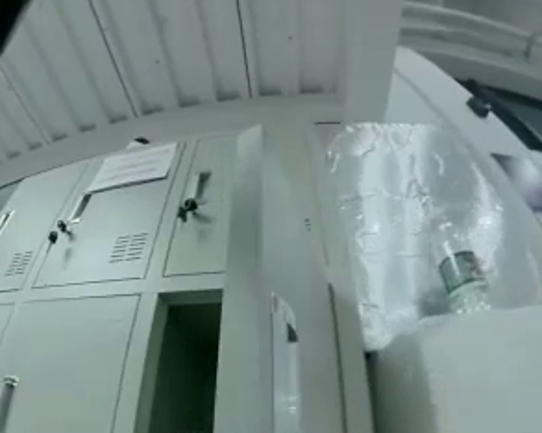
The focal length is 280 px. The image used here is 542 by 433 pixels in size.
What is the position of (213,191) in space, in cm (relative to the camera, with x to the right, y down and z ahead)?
(-11.4, -5.2, 56.6)

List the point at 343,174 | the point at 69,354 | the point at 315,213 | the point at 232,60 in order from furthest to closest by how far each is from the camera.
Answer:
the point at 232,60, the point at 343,174, the point at 315,213, the point at 69,354

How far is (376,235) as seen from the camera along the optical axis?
481 millimetres

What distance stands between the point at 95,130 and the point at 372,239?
2016 mm

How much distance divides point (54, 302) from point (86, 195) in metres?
0.303

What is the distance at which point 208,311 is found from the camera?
1.448 feet

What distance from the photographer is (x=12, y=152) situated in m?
1.775

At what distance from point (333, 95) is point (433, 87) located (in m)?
1.128

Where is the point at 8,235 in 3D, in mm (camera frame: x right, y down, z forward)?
(-670, 5, 559)

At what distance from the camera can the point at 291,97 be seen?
5.726 feet

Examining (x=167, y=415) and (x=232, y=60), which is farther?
(x=232, y=60)

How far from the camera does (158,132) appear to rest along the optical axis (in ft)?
5.426

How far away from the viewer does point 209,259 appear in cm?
44.0

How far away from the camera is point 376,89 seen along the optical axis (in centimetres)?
146.0

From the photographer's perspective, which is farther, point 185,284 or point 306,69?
point 306,69

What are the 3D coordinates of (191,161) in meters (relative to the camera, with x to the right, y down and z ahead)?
(-0.183, -0.132, 0.656)

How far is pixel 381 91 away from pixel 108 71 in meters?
1.547

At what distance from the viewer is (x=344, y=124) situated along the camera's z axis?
5.392 ft

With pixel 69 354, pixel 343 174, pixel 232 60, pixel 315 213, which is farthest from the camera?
pixel 232 60

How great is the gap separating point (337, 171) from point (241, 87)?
135.7 centimetres

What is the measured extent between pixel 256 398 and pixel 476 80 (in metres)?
4.685

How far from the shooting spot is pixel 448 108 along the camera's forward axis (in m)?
1.914

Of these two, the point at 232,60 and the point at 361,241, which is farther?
the point at 232,60
